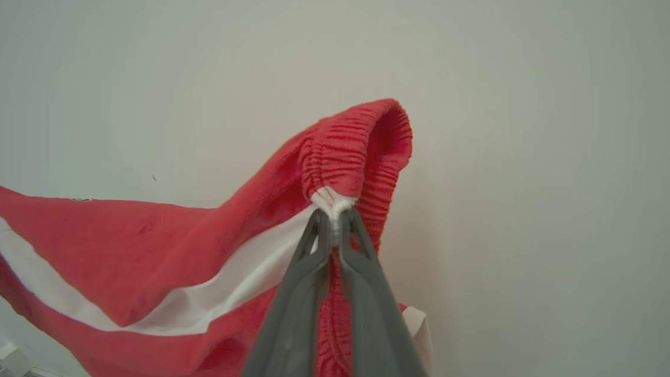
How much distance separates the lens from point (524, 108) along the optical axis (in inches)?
7.91

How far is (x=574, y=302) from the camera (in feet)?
0.762

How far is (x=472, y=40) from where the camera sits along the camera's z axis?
199 mm

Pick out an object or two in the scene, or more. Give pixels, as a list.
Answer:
- gathered red waistband [357, 151]
- garment [161, 280]

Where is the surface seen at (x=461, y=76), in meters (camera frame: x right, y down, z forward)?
(0.090, -0.080, 0.209)

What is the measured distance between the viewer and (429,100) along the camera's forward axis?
22.2 cm

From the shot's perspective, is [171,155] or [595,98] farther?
[171,155]

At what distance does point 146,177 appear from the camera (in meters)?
0.367

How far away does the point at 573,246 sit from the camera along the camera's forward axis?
21.8cm

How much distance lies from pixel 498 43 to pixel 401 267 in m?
0.200

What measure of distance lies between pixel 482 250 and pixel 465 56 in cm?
15.7

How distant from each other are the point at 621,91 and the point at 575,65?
0.034 meters

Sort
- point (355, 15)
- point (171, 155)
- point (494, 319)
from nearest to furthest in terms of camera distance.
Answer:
point (355, 15) → point (494, 319) → point (171, 155)

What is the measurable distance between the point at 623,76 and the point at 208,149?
1.140ft

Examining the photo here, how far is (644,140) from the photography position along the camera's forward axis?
0.181 m

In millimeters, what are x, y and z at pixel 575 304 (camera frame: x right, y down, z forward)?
(209, 100, 232)

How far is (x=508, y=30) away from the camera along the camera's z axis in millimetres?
190

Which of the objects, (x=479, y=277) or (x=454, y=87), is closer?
(x=454, y=87)
